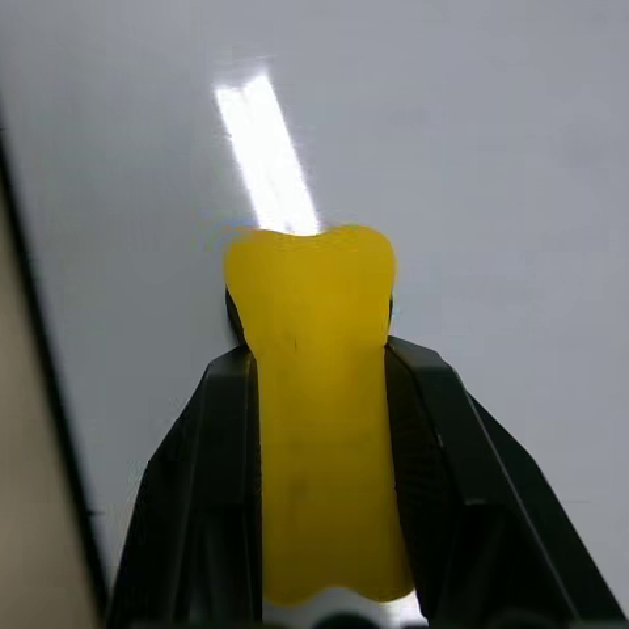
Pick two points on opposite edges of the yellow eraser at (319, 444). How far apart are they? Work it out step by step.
Actual size ≈ 6.2 cm
Edge pixels: (309, 234), (327, 588)
Apparent size = √((327 − 309)² + (588 − 234)²) = 354 px
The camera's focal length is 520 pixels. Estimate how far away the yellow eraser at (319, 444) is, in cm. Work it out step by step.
Depth = focal length × actual size / apparent size = 520 × 6.2 / 354 = 9.1 cm
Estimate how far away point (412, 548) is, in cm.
7.6
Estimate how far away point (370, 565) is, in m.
0.081
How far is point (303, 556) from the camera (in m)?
0.081
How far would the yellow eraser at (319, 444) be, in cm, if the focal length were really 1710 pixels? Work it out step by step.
Depth = focal length × actual size / apparent size = 1710 × 6.2 / 354 = 29.9 cm
